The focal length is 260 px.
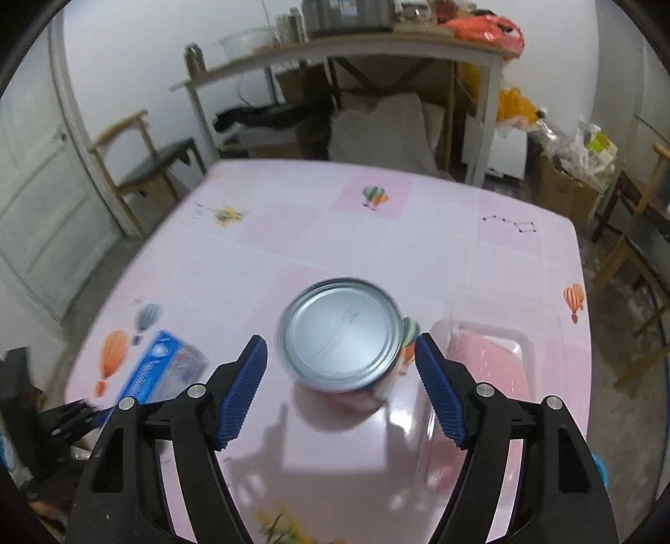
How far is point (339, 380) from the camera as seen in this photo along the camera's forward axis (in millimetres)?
119

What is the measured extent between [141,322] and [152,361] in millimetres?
123

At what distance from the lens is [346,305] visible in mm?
140

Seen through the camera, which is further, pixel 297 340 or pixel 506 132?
pixel 506 132

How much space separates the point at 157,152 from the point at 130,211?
0.367m

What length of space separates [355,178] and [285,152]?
2.456 ft

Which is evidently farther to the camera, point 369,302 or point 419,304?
point 419,304

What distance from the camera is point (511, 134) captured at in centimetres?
101.6

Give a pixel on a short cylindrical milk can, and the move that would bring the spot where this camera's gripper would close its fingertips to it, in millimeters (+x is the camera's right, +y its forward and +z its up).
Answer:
(341, 334), offset (-1, 3, 6)

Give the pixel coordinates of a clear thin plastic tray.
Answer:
[490,356]

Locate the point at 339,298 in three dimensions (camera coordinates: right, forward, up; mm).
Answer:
(-1, 143, -13)

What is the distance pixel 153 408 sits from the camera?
6.2 cm

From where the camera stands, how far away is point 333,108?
1.055 metres

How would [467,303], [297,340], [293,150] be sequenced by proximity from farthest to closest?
[293,150]
[467,303]
[297,340]

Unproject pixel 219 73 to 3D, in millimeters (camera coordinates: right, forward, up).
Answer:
(-434, 618, 713)

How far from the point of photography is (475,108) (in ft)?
3.533

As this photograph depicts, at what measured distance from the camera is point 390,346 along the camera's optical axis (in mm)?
125

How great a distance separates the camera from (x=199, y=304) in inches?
10.69

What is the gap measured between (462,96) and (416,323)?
1453mm
